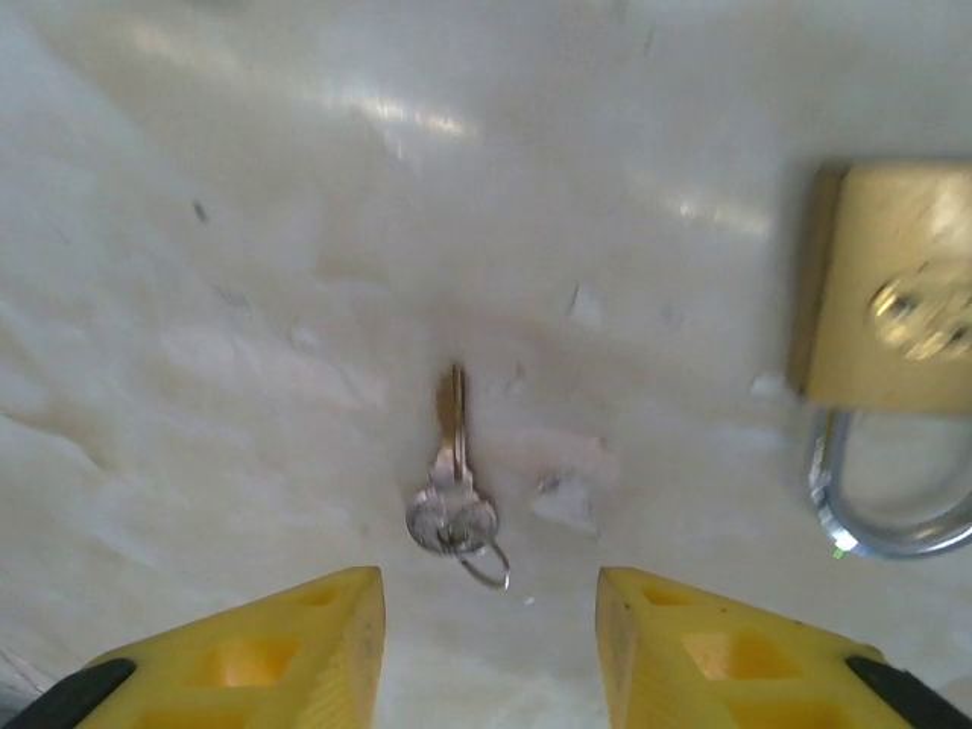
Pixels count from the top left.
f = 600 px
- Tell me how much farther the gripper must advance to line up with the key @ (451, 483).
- 36 mm.
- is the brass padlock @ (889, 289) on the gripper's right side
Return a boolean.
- True
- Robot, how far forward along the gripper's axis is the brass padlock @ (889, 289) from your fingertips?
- 20 mm.
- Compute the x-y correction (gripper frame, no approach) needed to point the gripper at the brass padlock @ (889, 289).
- Right 62 mm; up 44 mm.
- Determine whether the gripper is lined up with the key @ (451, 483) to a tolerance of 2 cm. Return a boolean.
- True
